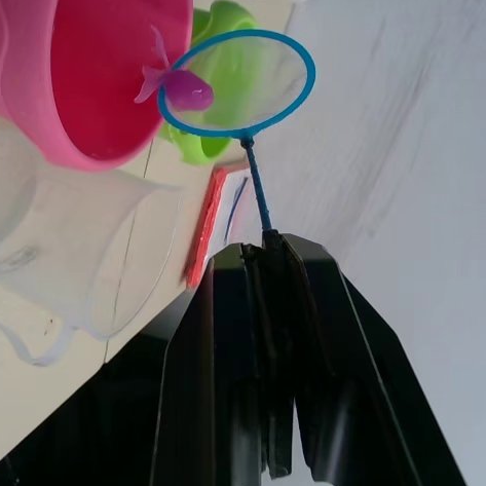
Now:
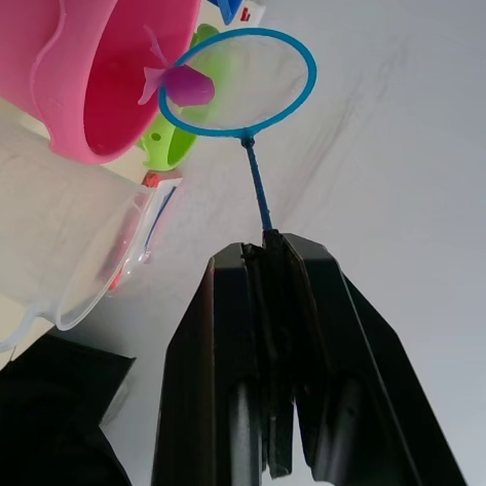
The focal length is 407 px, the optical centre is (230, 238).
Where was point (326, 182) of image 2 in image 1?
[409, 149]
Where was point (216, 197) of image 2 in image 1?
[289, 183]
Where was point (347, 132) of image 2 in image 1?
[428, 88]
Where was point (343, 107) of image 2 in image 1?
[420, 61]
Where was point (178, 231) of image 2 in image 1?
[255, 223]
